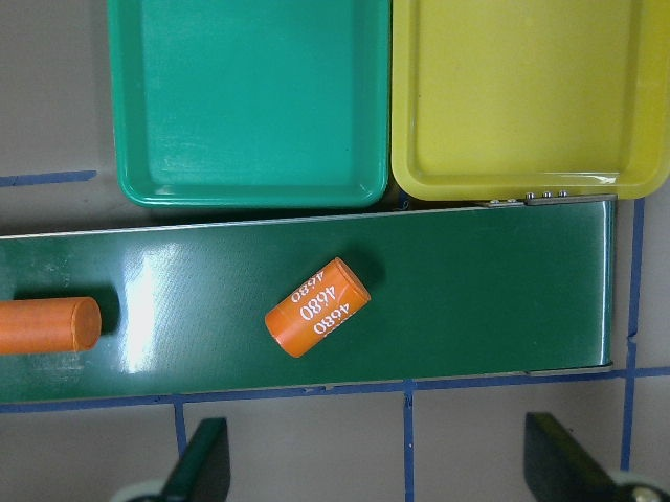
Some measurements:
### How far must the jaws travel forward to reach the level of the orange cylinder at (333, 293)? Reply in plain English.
Something like 23.7 cm.

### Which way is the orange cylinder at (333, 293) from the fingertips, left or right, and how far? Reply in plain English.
About 1.6 cm left, I think.

